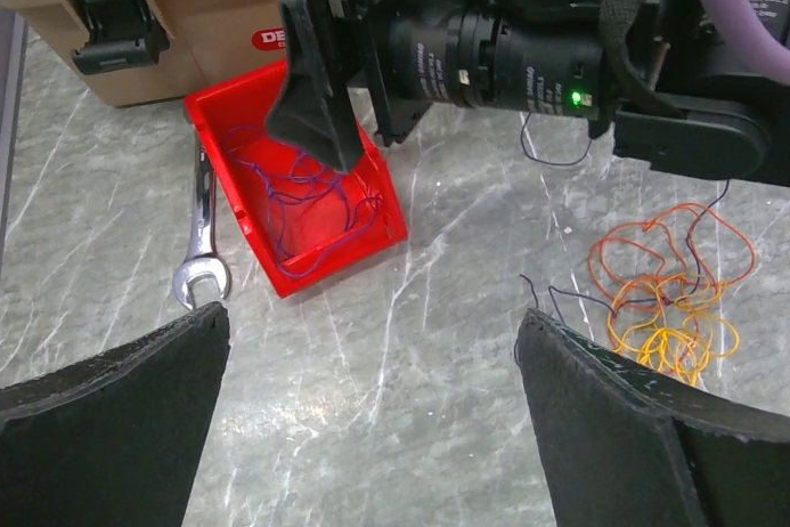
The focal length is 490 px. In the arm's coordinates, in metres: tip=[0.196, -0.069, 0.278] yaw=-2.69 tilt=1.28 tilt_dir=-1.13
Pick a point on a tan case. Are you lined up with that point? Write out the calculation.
Tan case: pixel (216, 14)
Going straight down, the gripper lands at: (373, 404)
Gap right in the image: about -0.142 m
Gap up in the image: about 0.299 m
Image right, in the arm's axes = (cos(yaw), sin(yaw)) = (cos(-2.69), sin(-2.69)) = (-0.900, -0.436)
Image up, in the arm's axes = (-sin(yaw), cos(yaw)) = (0.436, -0.900)
Move = gap right * image right + gap up * image up = -0.142 * (-0.900, -0.436) + 0.299 * (0.436, -0.900) = (0.258, -0.207) m
Goal = tip + move = (0.196, -0.069) + (0.258, -0.207) = (0.454, -0.276) m
Length of the move = sqrt(0.258^2 + (-0.207)^2) = 0.331 m
Lined up (within 0.02 m)? 0.331 >= 0.02, so no
